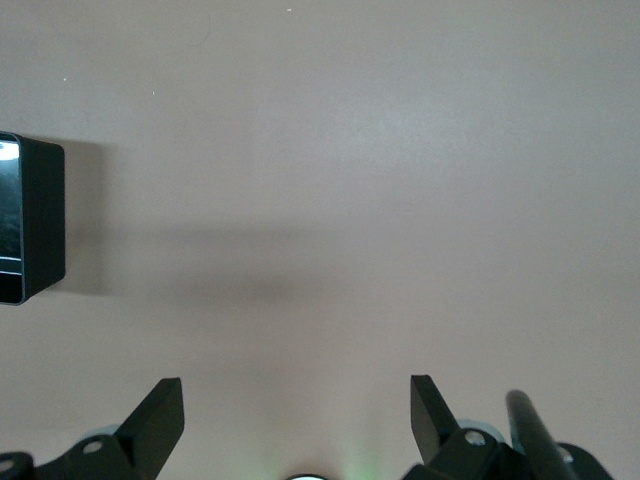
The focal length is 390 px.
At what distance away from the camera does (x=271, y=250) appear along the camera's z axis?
63.6 cm

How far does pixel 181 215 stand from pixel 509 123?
0.537 metres

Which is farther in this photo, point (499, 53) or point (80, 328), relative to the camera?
point (80, 328)

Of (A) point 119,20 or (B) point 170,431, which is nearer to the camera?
(B) point 170,431

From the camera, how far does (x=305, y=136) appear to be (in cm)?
60.2

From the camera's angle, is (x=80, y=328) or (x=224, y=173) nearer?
(x=224, y=173)

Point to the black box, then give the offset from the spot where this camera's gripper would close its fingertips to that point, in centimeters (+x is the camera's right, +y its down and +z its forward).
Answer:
(35, 221), offset (-39.8, -8.8, 38.3)

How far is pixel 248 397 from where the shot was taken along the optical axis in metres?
0.685

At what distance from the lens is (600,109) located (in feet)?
1.915

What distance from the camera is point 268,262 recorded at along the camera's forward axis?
0.640 metres

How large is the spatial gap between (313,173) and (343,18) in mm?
232

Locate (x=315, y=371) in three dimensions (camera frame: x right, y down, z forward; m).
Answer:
(-0.012, 0.226, 0.673)

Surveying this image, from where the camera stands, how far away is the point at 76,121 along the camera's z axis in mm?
606

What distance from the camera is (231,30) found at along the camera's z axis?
576mm

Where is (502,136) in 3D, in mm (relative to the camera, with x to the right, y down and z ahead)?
(278, -162, 594)

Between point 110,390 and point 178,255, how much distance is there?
0.941 ft

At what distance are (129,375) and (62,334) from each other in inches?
5.35

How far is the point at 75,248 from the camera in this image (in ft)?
2.108
